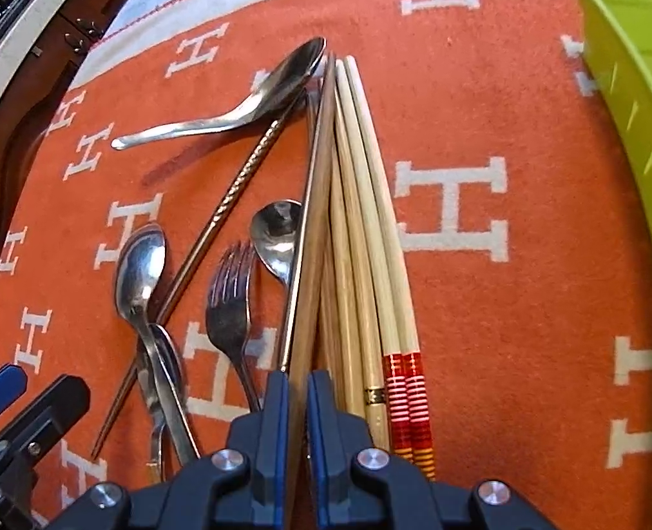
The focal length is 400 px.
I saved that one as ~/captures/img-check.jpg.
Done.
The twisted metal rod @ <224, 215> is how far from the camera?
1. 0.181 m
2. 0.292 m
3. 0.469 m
1
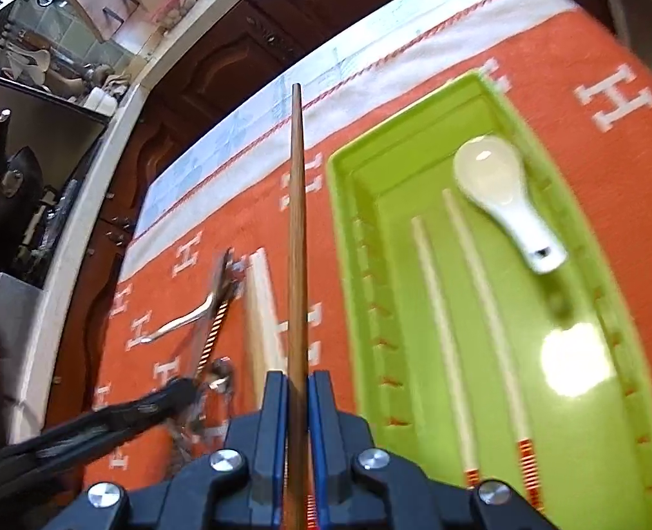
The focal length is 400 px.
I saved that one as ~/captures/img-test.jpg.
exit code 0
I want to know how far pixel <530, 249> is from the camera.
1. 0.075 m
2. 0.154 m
2
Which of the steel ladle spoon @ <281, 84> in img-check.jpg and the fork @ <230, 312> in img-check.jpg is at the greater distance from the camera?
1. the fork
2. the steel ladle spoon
2
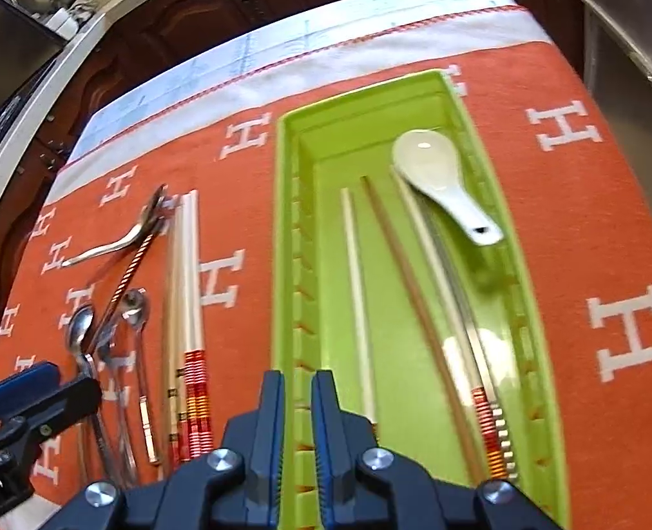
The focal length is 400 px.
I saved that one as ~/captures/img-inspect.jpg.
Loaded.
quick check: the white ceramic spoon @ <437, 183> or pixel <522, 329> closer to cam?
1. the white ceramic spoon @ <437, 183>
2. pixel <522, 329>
2
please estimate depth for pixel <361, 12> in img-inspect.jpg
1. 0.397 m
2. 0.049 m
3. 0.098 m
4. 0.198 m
1
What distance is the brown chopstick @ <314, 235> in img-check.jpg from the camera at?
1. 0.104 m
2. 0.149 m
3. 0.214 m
2
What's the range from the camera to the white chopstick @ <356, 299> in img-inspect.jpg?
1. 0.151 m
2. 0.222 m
2
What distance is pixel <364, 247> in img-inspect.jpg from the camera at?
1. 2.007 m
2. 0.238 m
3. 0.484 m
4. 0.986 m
2
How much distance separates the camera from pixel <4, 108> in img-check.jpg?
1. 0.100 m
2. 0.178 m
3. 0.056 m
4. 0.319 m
4
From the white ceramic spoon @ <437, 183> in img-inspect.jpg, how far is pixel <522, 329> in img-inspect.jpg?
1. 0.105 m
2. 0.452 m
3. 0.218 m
1
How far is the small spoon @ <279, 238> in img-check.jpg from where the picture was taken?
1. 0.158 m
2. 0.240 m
1
